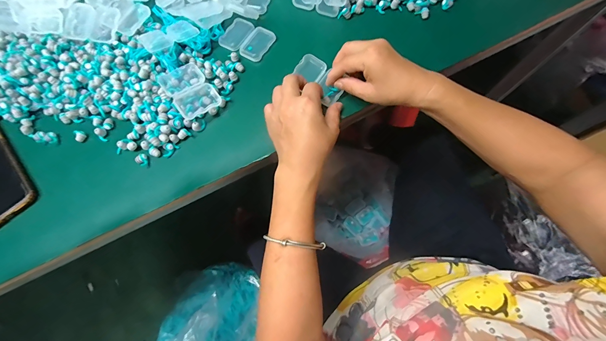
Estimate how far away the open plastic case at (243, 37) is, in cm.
41.1
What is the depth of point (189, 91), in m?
0.360
